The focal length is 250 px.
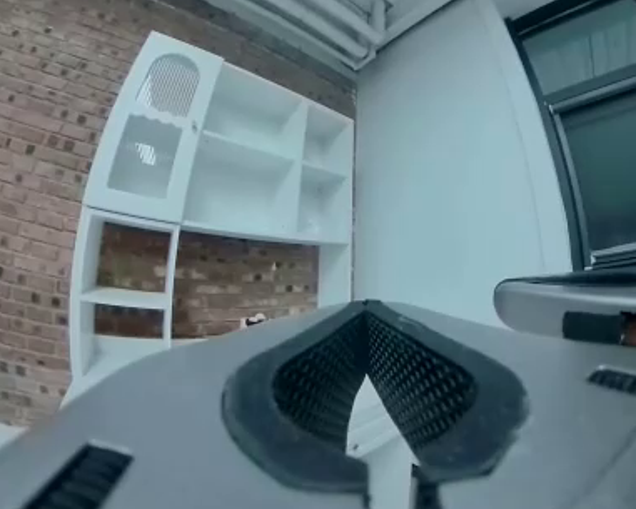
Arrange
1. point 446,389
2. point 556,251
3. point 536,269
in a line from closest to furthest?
point 446,389 → point 556,251 → point 536,269

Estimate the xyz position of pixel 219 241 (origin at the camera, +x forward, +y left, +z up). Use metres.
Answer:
(1.119, 0.435, 0.047)

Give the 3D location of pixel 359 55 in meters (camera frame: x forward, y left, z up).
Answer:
(1.264, -0.236, 1.256)

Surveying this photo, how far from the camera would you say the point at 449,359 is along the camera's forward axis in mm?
68

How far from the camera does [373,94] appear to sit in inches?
57.46

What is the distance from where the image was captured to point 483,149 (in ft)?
2.885

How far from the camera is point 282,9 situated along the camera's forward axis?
95.1cm

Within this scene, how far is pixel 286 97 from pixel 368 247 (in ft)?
3.054

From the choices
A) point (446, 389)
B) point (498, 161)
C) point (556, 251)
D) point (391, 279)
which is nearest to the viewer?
point (446, 389)

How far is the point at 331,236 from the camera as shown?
1.087 metres

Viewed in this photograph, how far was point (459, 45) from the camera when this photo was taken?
0.898m

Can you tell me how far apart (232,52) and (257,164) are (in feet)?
2.372

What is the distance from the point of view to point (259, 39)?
3.770 ft

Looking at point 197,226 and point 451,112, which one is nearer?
point 197,226

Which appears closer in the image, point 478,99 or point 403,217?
point 478,99

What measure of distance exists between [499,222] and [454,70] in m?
0.841

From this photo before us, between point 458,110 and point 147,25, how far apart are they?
162.5 cm

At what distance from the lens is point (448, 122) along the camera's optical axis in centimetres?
101.2

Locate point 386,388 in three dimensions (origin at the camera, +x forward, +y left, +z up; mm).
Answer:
(101, -26, -56)

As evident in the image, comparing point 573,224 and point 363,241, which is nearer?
point 573,224

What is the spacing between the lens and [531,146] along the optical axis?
700 millimetres

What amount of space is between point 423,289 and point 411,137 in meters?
0.805

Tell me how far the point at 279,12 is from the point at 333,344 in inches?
67.07
